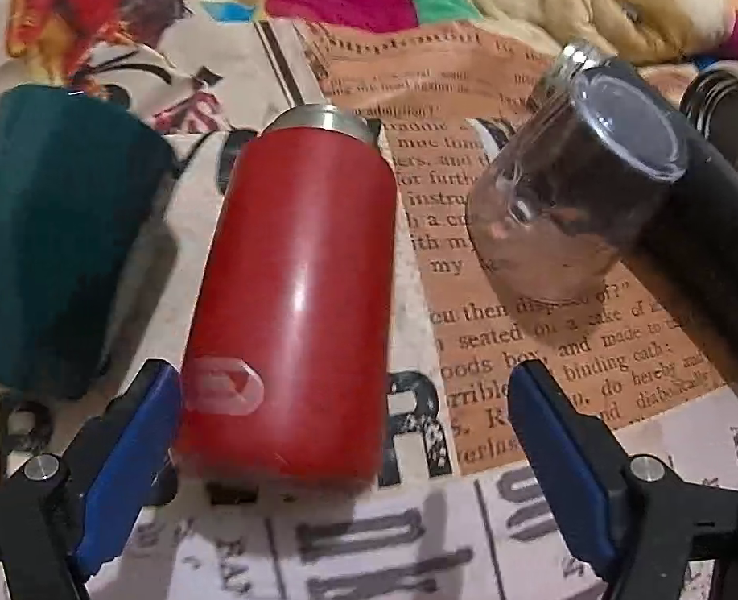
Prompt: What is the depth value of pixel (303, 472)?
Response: The estimated depth of pixel (303, 472) from the camera is 11.9 centimeters.

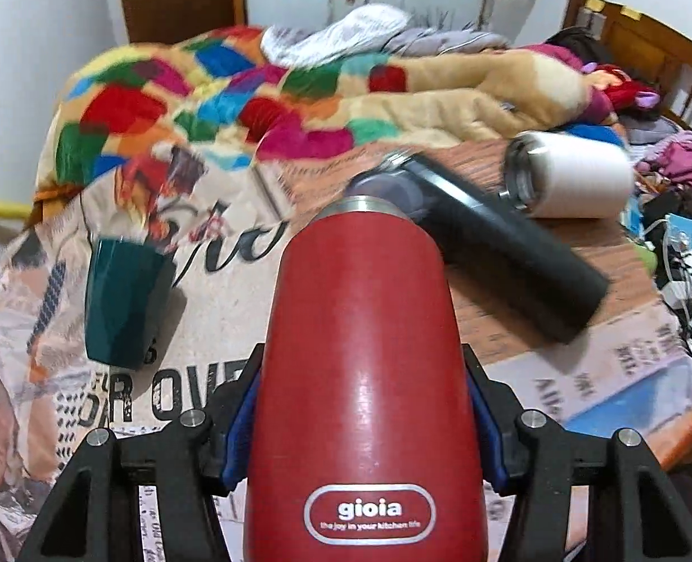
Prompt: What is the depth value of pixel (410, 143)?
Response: The estimated depth of pixel (410, 143) from the camera is 50.2 centimeters.

